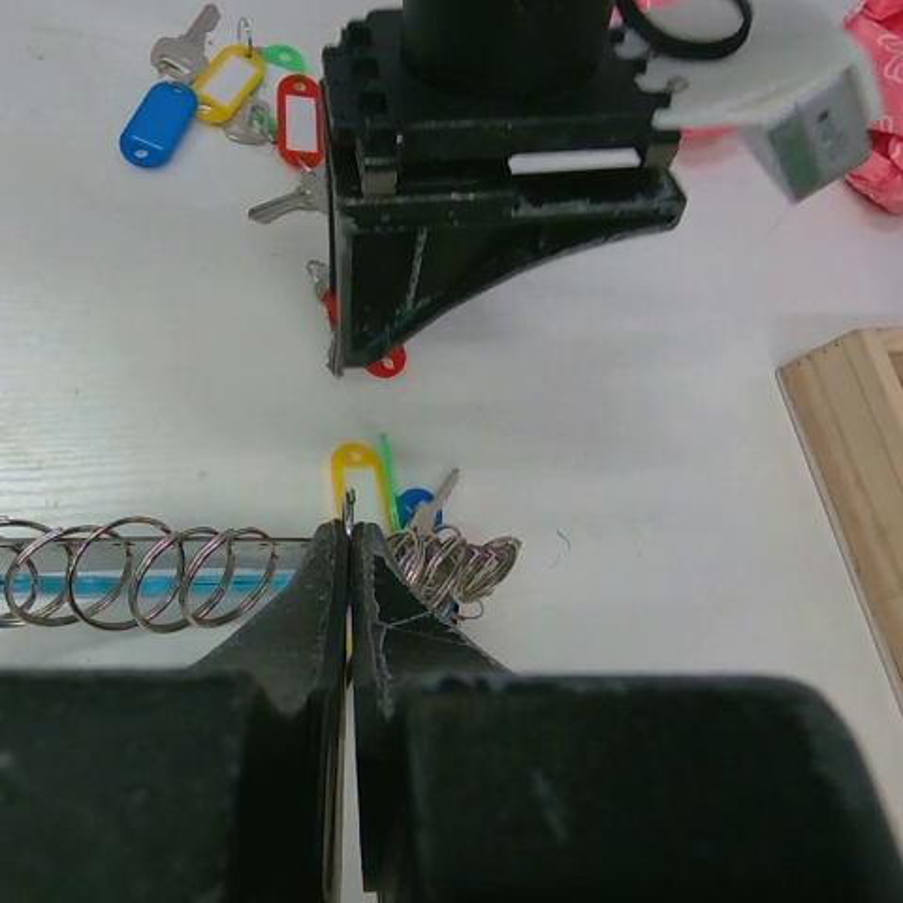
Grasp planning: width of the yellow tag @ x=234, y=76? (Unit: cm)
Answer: Approximately 2.1 cm.
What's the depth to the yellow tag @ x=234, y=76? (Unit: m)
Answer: Roughly 0.333 m.
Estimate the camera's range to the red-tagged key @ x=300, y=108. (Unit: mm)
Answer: The camera is 340 mm from the red-tagged key @ x=300, y=108.
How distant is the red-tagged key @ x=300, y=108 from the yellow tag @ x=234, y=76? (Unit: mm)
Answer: Just about 33 mm.
